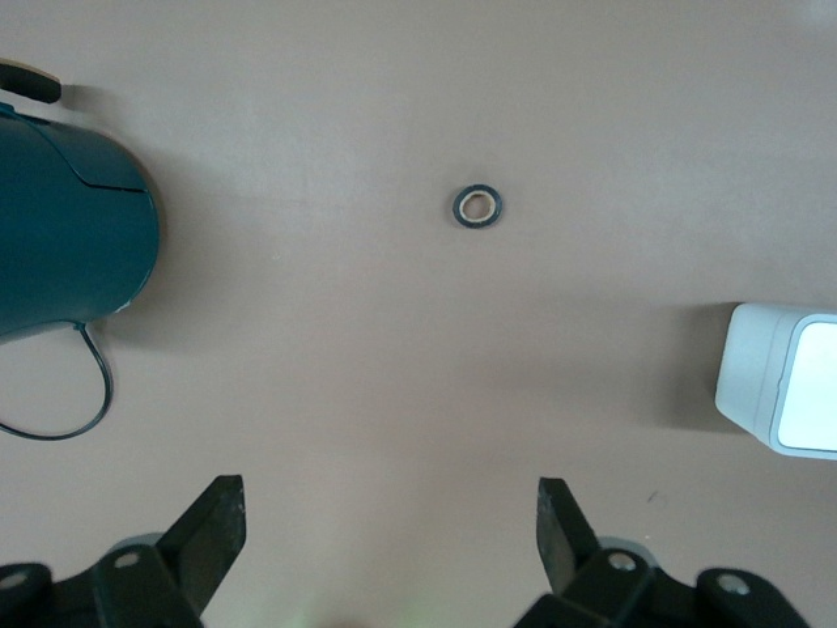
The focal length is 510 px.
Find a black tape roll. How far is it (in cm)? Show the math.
Position in the image: (479, 206)
Endpoints: (451, 206), (501, 206)
Size in pixels = 501 - 451 = 50 px
Actual size: about 5.8 cm
Depth = focal length * actual size / size in pixels = 510 * 5.8 / 50 = 59.2 cm
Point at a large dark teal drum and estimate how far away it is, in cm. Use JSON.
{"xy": [66, 223], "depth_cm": 45.2}
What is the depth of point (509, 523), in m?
0.67
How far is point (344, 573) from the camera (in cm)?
68.5
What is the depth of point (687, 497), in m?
0.65
